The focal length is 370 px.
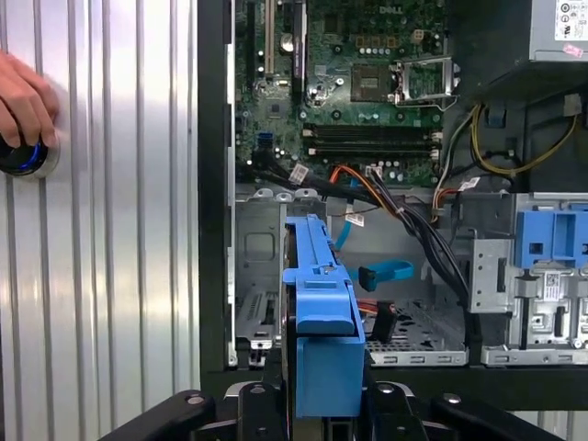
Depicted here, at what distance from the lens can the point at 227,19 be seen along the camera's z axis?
0.268 meters

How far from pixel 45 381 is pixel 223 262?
0.357 m

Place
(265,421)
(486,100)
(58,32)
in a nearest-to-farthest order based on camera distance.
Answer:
(265,421), (486,100), (58,32)

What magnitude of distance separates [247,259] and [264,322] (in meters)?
0.124

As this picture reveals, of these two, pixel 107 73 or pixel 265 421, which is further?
pixel 107 73

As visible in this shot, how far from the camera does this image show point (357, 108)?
0.424 m

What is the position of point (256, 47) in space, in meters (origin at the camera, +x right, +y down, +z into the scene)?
(-0.040, -0.202, 0.414)

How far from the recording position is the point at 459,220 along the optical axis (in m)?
0.377

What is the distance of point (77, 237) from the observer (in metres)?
0.444

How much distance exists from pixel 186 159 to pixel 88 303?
0.712 feet

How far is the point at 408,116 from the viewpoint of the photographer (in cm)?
42.6

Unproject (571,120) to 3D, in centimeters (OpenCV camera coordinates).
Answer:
(28.0, -10.4, 36.0)

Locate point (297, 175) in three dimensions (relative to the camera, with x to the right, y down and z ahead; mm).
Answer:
(5, -48, 359)

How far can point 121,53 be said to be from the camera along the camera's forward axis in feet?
1.416

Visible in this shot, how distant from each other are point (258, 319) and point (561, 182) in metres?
0.340

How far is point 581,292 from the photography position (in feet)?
0.960

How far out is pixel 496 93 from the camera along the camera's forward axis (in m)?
0.369

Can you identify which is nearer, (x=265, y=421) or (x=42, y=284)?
(x=265, y=421)

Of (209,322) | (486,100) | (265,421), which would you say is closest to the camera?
(265,421)

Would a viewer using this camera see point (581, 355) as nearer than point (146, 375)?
Yes

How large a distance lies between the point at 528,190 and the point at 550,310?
0.596 ft

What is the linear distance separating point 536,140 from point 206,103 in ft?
1.251

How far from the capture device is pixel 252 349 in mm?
295
